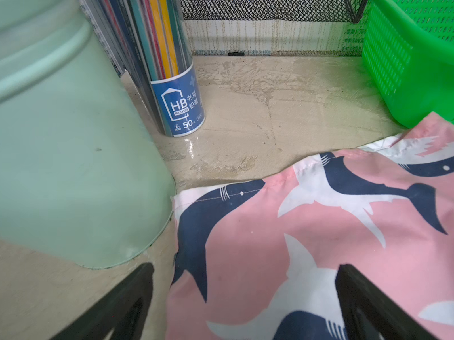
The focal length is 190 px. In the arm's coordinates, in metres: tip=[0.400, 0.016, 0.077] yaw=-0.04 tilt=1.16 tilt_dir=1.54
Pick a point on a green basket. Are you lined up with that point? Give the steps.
Green basket: pixel (446, 51)
Where the gripper would land if it went straight down: (252, 293)
Gap right in the picture ≈ 0.158 m
Gap up in the picture ≈ 0.139 m
Picture right, in the arm's axes = (cos(yaw), sin(yaw)) = (cos(-0.04), sin(-0.04)) = (0.999, -0.040)
Picture up, in the arm's axes = (-sin(yaw), cos(yaw)) = (0.040, 0.999)
Move = gap right × picture right + gap up × picture up = 0.158 × (0.999, -0.040) + 0.139 × (0.040, 0.999) = (0.163, 0.133) m
Goal = tip + move = (0.400, 0.016) + (0.163, 0.133) = (0.563, 0.149) m
Length of the move = √(0.163² + 0.133²) = 0.210 m
Lined up (within 0.02 m)? 0.210 ≥ 0.02, so no
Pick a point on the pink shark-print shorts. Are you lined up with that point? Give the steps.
Pink shark-print shorts: pixel (408, 207)
Where the gripper would land if it went straight down: (252, 293)
Gap right in the picture ≈ 0.145 m
Gap up in the picture ≈ 0.062 m
Picture right, in the arm's axes = (cos(yaw), sin(yaw)) = (cos(-0.04), sin(-0.04)) = (0.999, -0.040)
Picture up, in the arm's axes = (-sin(yaw), cos(yaw)) = (0.040, 0.999)
Move = gap right × picture right + gap up × picture up = 0.145 × (0.999, -0.040) + 0.062 × (0.040, 0.999) = (0.147, 0.056) m
Goal = tip + move = (0.400, 0.016) + (0.147, 0.056) = (0.547, 0.072) m
Length of the move = √(0.147² + 0.056²) = 0.157 m
Lined up (within 0.02 m)? 0.157 ≥ 0.02, so no
